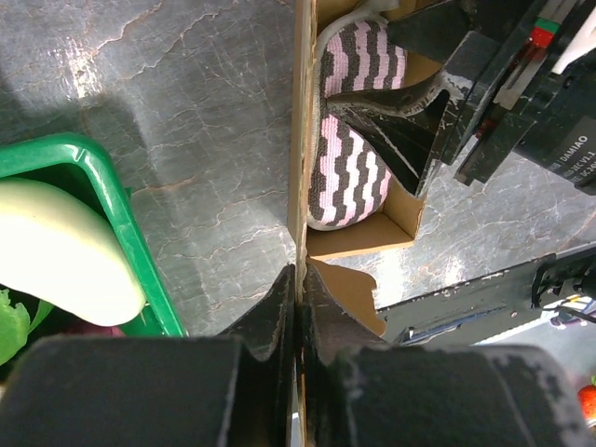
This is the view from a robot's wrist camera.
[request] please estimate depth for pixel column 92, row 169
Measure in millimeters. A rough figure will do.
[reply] around 175 mm
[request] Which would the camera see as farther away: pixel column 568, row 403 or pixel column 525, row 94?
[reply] pixel column 525, row 94
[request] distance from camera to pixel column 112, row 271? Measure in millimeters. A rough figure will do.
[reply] around 205 mm
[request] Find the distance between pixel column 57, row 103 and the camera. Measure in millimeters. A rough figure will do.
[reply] around 210 mm
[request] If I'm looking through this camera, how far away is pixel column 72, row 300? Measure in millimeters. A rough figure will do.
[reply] around 202 mm
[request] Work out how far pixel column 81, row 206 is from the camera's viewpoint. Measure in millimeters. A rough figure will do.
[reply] around 194 mm
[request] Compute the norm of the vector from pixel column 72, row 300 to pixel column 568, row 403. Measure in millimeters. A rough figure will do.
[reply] around 231 mm
